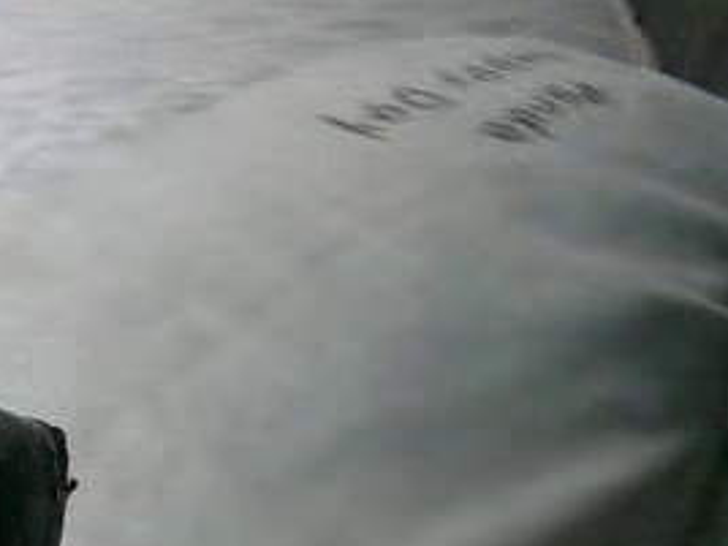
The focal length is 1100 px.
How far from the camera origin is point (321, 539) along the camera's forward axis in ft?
0.786

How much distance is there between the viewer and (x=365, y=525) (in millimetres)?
246

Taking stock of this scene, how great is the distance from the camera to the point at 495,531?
0.259 meters

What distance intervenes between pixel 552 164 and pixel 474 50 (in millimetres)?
117

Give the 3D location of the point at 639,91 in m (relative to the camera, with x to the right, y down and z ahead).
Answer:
(0.111, -0.073, 0.461)

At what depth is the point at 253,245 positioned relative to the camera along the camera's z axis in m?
0.324

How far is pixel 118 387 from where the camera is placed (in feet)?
0.888

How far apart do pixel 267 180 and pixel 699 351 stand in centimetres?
14.7

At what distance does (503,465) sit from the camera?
27.6 centimetres

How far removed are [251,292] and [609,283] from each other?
11.5 cm

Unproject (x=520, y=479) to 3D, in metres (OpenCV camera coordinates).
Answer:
(0.039, 0.052, 0.275)

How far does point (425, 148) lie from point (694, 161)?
0.115 metres

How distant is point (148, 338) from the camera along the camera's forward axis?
28.7 centimetres

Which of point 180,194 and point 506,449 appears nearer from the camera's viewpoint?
point 506,449

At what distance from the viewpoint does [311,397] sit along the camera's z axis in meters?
0.274

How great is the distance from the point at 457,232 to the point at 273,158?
0.232 feet

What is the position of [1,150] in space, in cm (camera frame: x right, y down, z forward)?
(-26.7, -8.8, 81.9)

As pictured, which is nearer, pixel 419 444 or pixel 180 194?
pixel 419 444

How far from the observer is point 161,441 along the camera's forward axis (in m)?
0.256

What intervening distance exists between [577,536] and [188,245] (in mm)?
138
